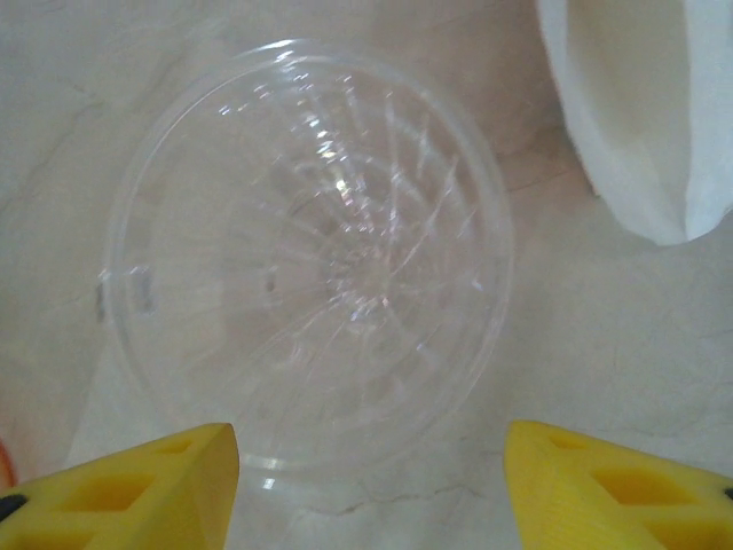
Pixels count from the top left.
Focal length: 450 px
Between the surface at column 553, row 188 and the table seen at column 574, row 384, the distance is 7.2 centimeters.
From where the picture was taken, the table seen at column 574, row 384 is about 16.0 centimeters away.
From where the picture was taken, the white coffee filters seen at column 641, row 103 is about 15.9 centimeters away.
